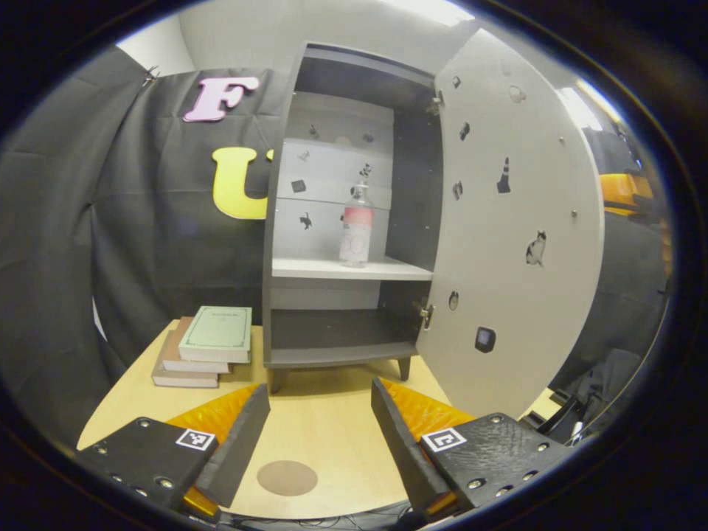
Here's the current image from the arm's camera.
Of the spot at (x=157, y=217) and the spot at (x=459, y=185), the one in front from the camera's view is the spot at (x=459, y=185).
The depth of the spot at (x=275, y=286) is 63.5 cm.
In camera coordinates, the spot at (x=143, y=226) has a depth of 56.9 cm.
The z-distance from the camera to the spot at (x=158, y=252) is 61.1 cm.
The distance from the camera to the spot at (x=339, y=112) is 61.6 cm.
